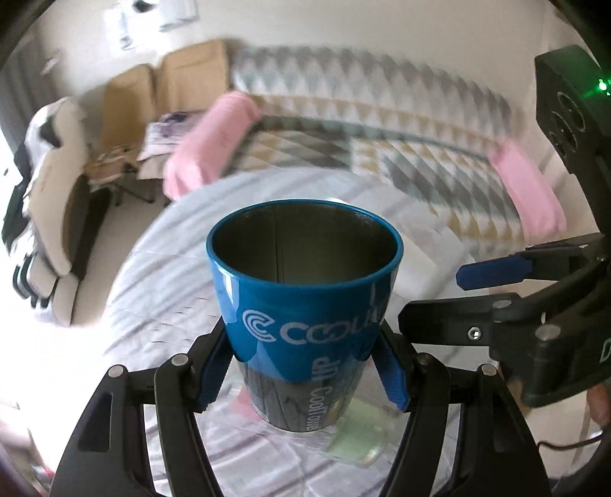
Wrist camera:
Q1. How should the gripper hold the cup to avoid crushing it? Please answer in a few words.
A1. Gently, by its opposite sides.

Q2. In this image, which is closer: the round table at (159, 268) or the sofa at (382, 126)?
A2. The round table

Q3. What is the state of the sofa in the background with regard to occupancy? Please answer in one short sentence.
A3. No one is sitting on the sofa.

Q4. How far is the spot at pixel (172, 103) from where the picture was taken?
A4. About 107.5cm

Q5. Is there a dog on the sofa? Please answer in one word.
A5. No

